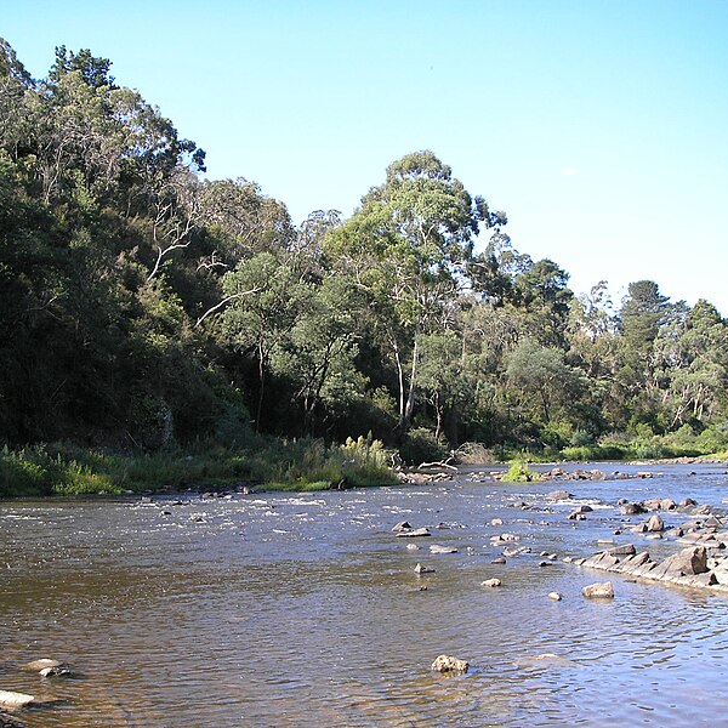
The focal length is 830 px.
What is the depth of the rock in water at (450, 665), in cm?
827.3
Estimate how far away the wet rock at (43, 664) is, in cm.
811.7
